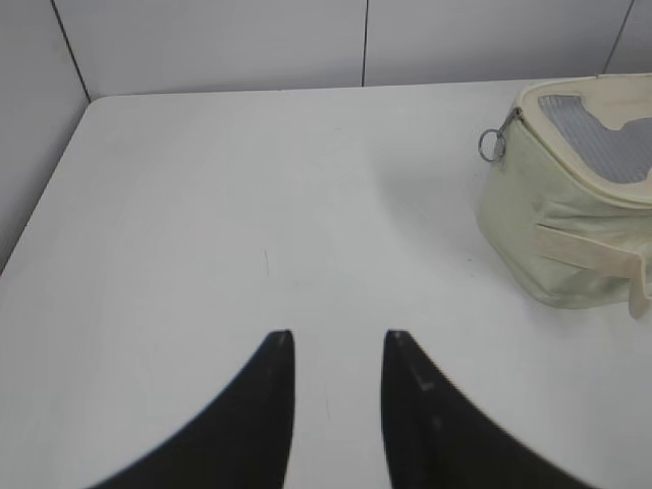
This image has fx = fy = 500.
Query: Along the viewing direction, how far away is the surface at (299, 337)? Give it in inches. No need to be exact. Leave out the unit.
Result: 17
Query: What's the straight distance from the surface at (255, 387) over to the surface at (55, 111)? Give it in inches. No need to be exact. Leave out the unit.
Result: 25
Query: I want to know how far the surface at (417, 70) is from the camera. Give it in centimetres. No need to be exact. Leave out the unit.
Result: 75
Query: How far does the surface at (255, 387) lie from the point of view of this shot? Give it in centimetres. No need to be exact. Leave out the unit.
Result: 9
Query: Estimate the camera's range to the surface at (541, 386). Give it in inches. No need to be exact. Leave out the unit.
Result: 15
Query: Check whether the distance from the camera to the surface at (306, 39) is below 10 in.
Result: No
